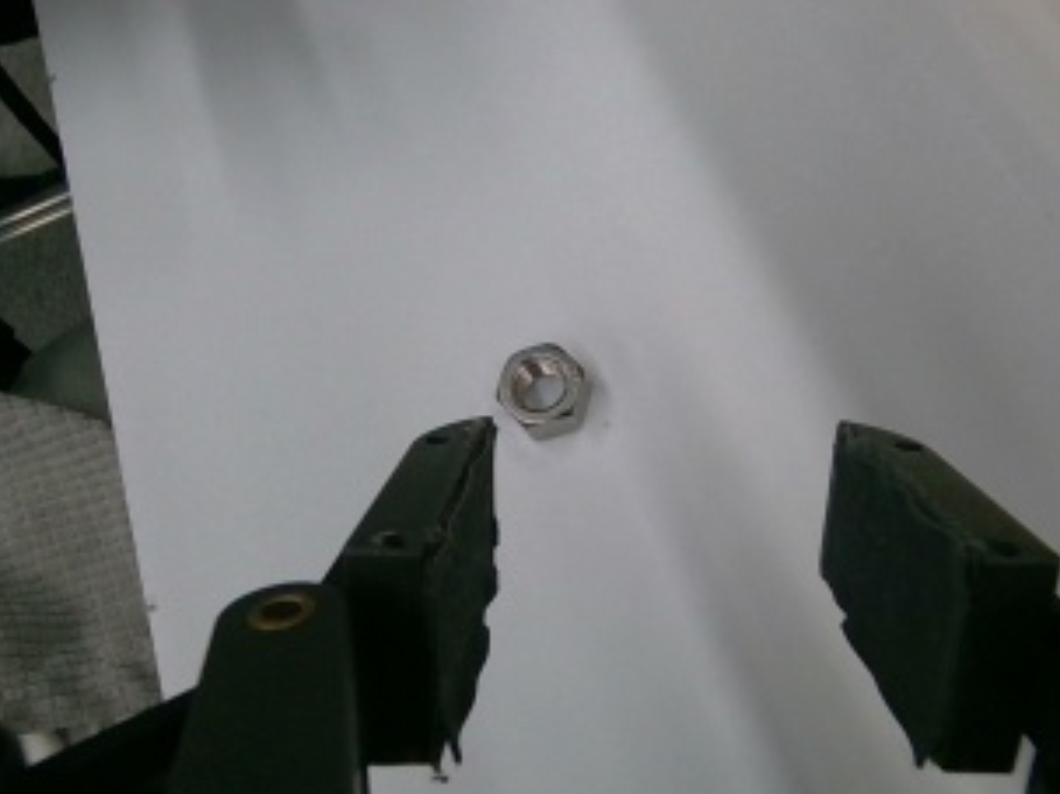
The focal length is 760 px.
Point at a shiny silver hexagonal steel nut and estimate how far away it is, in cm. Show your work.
Location: (543, 393)
Edges: (513, 357), (580, 424)
Apparent size = √((580 − 513)² + (424 − 357)²) = 95 px
True size ≈ 2.4 cm
Distance from the camera = focal length × true size ÷ apparent size = 760 × 2.4 ÷ 95 = 19.2 cm
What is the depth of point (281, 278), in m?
0.230
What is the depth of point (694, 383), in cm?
19.6
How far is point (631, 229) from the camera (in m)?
0.215
